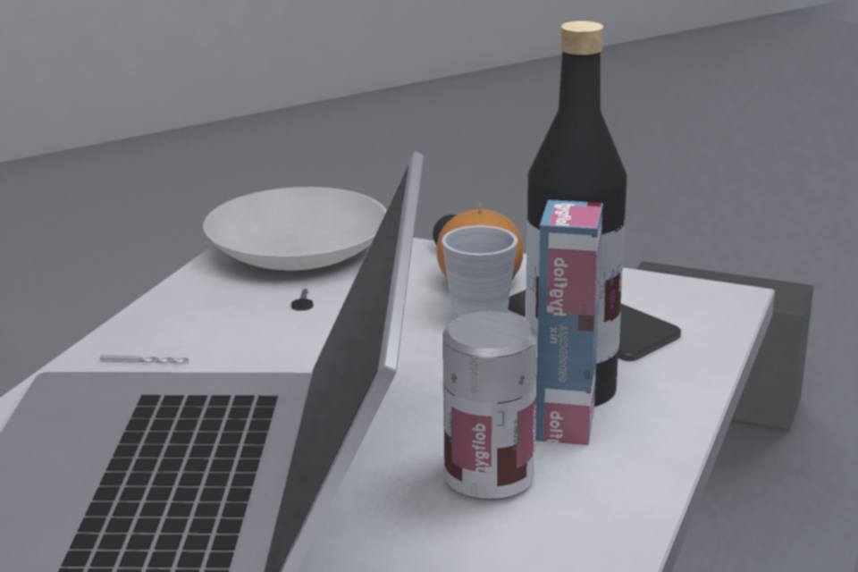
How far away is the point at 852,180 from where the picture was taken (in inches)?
143.23

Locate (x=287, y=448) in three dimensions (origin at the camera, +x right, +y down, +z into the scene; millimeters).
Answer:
(-106, 122, 995)

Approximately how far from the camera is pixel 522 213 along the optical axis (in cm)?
346.2

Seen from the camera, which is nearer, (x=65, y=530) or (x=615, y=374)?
(x=65, y=530)

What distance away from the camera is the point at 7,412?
107.4 cm

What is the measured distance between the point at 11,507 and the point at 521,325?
1.244 ft

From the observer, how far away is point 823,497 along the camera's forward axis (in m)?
2.259

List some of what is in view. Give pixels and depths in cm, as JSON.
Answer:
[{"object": "cup", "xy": [479, 272], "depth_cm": 114.9}, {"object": "can", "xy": [489, 404], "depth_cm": 91.2}]

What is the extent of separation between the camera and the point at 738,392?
44.06 inches

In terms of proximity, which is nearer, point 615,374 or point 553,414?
point 553,414

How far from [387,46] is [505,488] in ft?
11.987

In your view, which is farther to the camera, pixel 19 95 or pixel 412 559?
pixel 19 95

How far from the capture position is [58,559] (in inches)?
34.40

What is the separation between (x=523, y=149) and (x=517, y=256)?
271.5cm

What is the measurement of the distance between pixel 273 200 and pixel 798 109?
314.9 cm

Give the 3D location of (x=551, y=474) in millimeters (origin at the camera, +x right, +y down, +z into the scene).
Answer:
(91, 139, 979)

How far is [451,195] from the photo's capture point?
11.772ft

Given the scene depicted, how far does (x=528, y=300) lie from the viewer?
1053 millimetres
